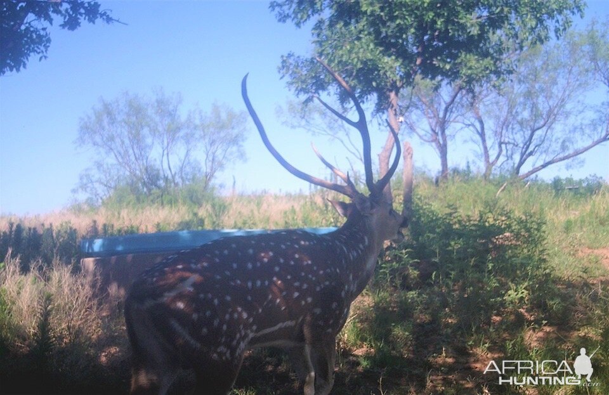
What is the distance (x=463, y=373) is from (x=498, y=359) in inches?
16.8

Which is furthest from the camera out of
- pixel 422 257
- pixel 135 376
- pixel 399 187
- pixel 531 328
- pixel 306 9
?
pixel 399 187

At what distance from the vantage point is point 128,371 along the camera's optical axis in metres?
5.89

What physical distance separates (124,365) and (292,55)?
6.92 meters

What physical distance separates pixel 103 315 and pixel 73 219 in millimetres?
6520

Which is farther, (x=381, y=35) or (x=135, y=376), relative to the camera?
(x=381, y=35)

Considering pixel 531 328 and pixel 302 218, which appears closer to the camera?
pixel 531 328

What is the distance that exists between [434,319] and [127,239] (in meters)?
4.06

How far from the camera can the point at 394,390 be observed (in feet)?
18.3

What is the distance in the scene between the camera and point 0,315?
6504 millimetres

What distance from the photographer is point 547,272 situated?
7.47 m

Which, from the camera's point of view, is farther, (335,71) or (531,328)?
(335,71)

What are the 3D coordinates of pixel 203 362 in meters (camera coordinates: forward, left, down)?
(3.90, 0.70, 1.15)

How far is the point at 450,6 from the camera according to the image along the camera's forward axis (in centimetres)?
933

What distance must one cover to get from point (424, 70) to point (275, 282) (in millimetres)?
7097

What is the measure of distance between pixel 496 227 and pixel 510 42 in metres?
7.53

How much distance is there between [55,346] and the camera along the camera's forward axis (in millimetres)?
5902

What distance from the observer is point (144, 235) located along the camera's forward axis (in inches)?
294

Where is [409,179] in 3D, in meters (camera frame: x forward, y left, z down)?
(9.35, -1.75, -0.31)

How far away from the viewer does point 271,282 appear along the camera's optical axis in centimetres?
457

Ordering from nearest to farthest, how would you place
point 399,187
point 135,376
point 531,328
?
point 135,376 → point 531,328 → point 399,187

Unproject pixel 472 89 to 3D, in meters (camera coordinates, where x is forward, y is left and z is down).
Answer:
(10.66, -3.18, -2.06)

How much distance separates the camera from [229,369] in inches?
158
